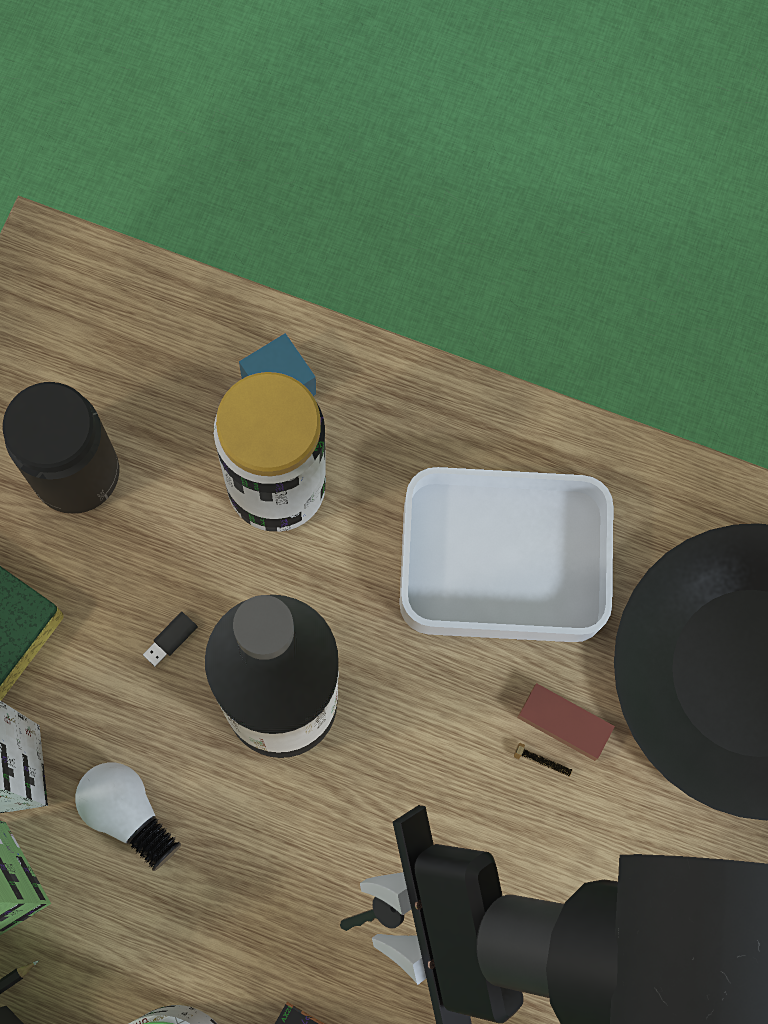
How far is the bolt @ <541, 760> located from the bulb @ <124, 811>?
279 millimeters
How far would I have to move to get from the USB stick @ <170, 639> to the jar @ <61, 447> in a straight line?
162 millimeters
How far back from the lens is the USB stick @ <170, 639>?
1076 millimeters
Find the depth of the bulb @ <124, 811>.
1016 millimeters
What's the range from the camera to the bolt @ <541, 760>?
1066 millimeters
